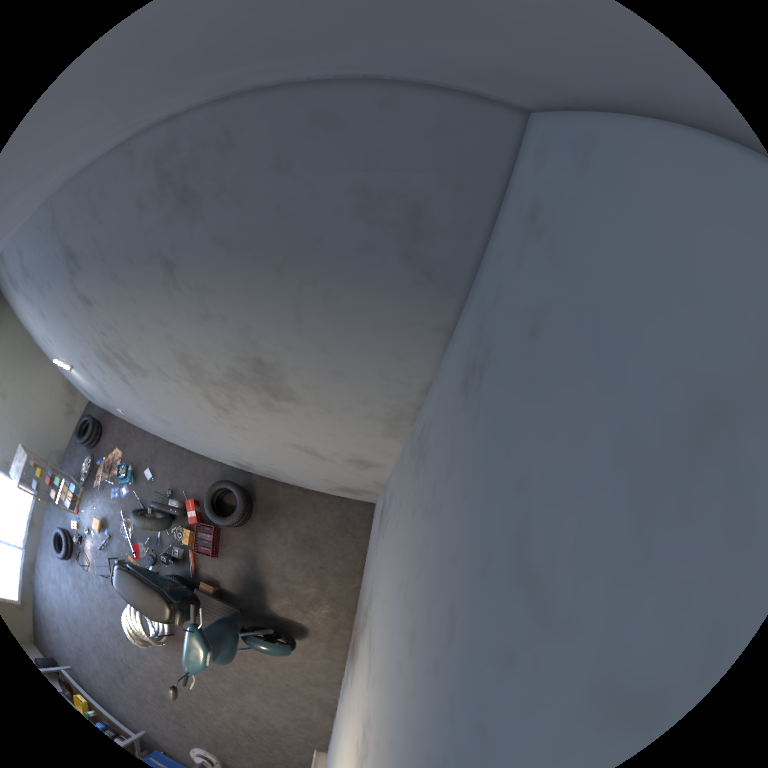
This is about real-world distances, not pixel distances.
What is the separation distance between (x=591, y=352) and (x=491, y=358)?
0.630 feet

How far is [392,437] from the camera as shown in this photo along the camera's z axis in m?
1.073

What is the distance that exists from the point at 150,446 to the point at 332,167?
3.404 meters

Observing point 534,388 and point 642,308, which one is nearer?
point 642,308

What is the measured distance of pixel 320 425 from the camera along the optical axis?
1094mm

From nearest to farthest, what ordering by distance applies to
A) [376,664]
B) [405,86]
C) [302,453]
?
[405,86] → [376,664] → [302,453]

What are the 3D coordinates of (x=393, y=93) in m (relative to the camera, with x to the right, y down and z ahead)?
(0.013, -0.407, 0.220)

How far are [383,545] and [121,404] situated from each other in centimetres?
270.7

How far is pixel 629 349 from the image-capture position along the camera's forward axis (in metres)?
0.106

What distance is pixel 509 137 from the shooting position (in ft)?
0.800

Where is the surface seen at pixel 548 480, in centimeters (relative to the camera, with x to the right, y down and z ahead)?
(12.0, 7.1, 16.3)

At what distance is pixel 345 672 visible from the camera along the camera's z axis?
126.2 centimetres

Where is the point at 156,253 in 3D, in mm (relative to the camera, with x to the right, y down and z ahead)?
(-598, -343, 471)

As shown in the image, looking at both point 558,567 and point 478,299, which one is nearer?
point 558,567

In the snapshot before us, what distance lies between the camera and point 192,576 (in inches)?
63.10

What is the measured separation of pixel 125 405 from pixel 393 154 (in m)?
2.895

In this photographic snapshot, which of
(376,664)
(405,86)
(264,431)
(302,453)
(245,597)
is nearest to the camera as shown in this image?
(405,86)

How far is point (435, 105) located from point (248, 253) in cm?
45.3

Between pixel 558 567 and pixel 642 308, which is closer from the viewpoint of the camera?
pixel 642 308

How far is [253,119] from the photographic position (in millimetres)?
249

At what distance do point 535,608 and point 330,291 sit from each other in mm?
593

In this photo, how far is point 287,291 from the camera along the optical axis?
556 millimetres

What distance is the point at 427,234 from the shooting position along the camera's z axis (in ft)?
1.348
